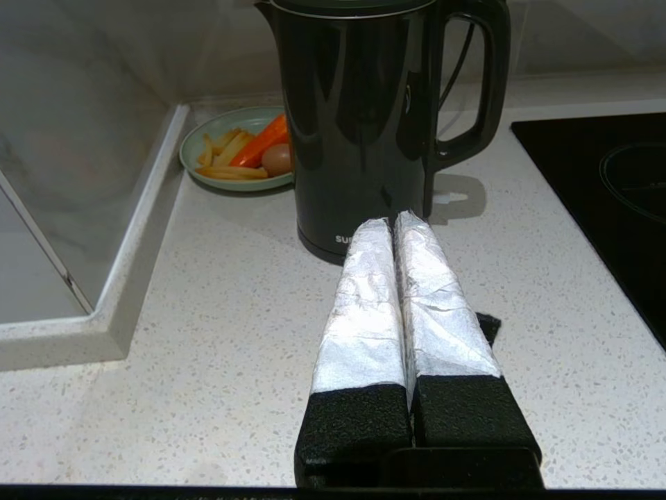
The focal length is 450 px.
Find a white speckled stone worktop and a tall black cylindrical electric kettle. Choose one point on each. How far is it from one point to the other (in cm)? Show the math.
White speckled stone worktop: at (239, 333), depth ≈ 40.7 cm
Tall black cylindrical electric kettle: at (361, 125), depth ≈ 36.0 cm
Gap across the image ≈ 20.5 cm
Depth gap = 40.7 − 36.0 = 4.7 cm
Distance = √(gap across the image² + depth gap²) = √(20.5² + 4.7²) = 21.0 cm
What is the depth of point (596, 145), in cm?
60.5
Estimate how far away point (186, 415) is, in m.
0.351
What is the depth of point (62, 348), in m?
0.372
